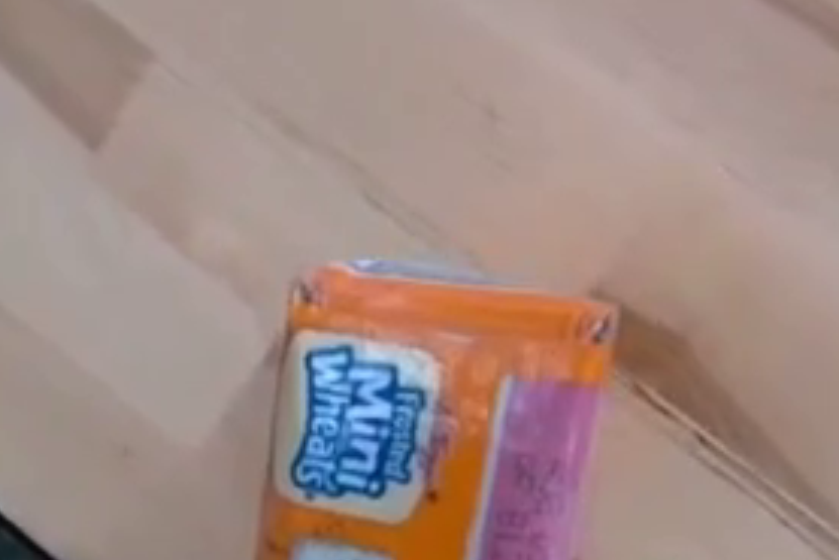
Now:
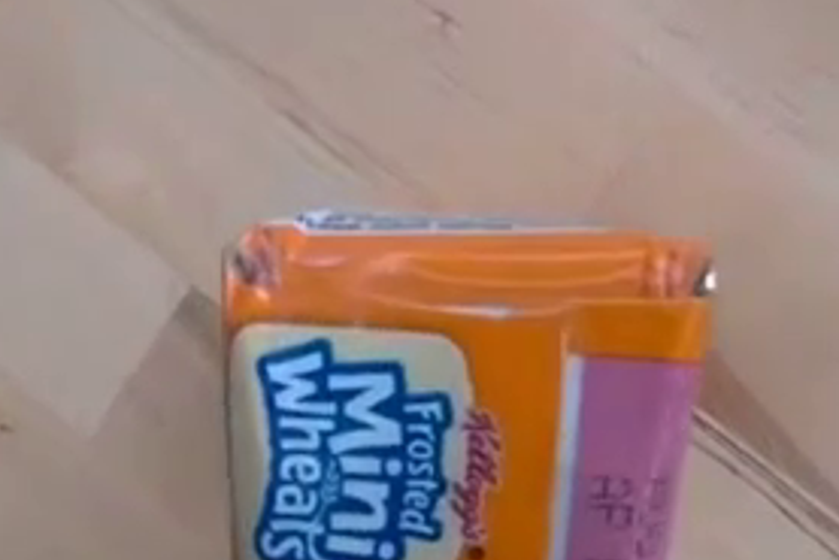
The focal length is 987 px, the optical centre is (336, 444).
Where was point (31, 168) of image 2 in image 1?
[151, 238]
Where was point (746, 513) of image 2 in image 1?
[751, 523]
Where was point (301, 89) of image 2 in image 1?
[371, 172]
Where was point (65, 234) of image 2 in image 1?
[177, 292]
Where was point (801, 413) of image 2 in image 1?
[795, 437]
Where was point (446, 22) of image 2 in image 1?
[490, 117]
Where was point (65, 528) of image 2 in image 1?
[171, 536]
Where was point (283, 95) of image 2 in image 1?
[356, 177]
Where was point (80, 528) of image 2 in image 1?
[184, 536]
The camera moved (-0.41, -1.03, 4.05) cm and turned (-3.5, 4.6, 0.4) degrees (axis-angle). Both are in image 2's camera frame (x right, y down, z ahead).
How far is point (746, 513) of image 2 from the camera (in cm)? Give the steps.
Same point in image 1: (751, 523)
Lens distortion: small
Corrected for the turn = (751, 523) rotated by (3.5, -4.6, -0.4) degrees = (660, 459)
Disparity in x = 660 - 746 = -86 px
Pixels from centre = 660 - 336 = 324 px
Depth = (focal length * move right - pixels from centre * move ahead) / disparity = (987 * (-0.41) - 324 * 4.05) / (-86) = (-404.67 - 1312.2) / (-86) = -1716.87 / (-86) = 20.0 cm
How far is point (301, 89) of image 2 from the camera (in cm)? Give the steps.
Same point in image 1: (371, 172)
Lens distortion: small
Corrected for the turn = (371, 172) rotated by (3.5, -4.6, -0.4) degrees = (289, 106)
Disparity in y = 106 - 89 = 17 px
Pixels from centre = 106 - 444 = -338 px
Depth = (focal length * move down - pixels from centre * move ahead) / disparity = (987 * (-1.03) - (-338) * 4.05) / 17 = (-1016.61 - (-1368.9)) / 17 = 352.29 / 17 = 20.7 cm
